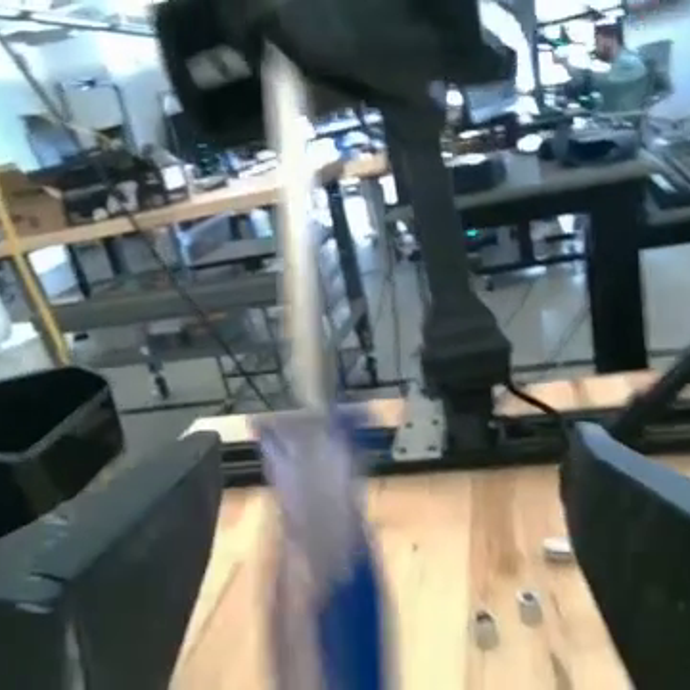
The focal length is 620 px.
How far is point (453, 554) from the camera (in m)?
0.53
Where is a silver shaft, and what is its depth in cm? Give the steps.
Position in the image: (284, 83)
Edges: (281, 55), (314, 408)
Span in the image = sqrt((314 - 281)**2 + (408 - 55)**2) = 355 px
Real span ~ 8.4 cm
Distance from the camera = focal length * real span / span in the image = 620 * 8.4 / 355 = 14.7 cm
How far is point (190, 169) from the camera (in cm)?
237.9
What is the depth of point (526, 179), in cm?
111.5
